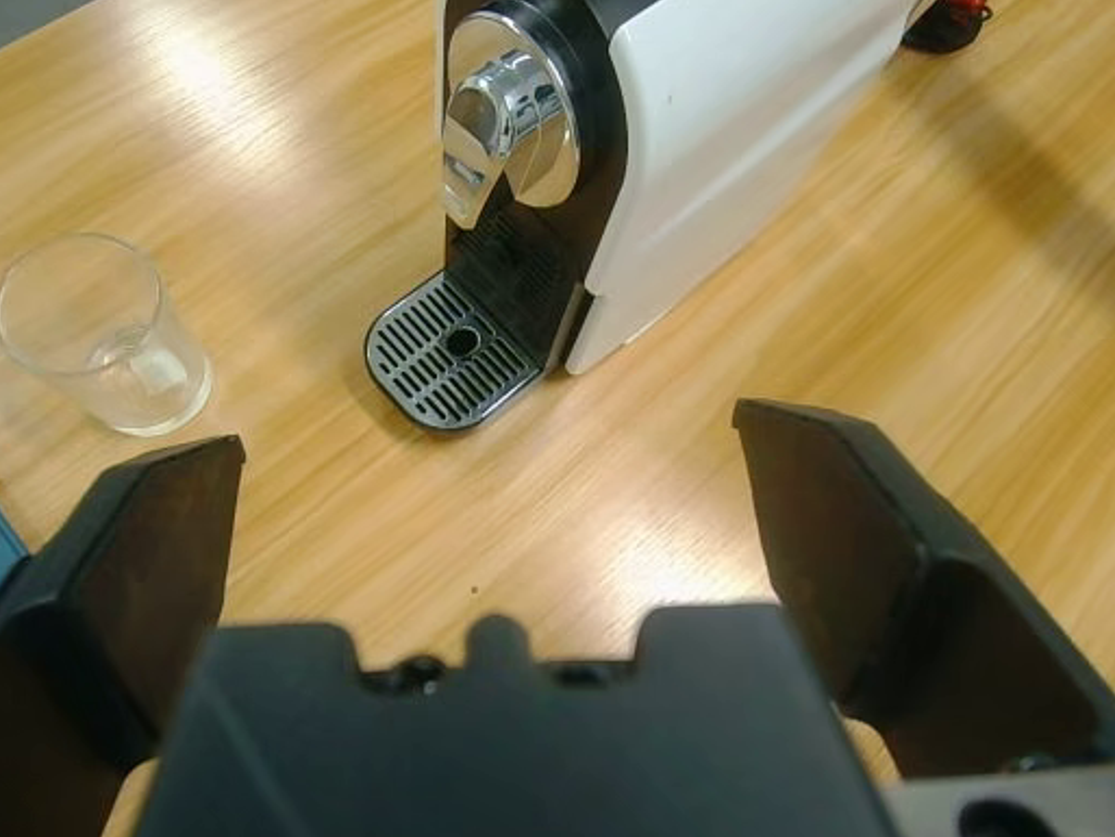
If a person looks straight into the lens, is the cup on their left side relative to the grate?
Answer: no
If one person said the grate is left of the cup and another said the cup is left of the grate, which claim would be wrong, the second claim or the first claim?
Answer: the first claim
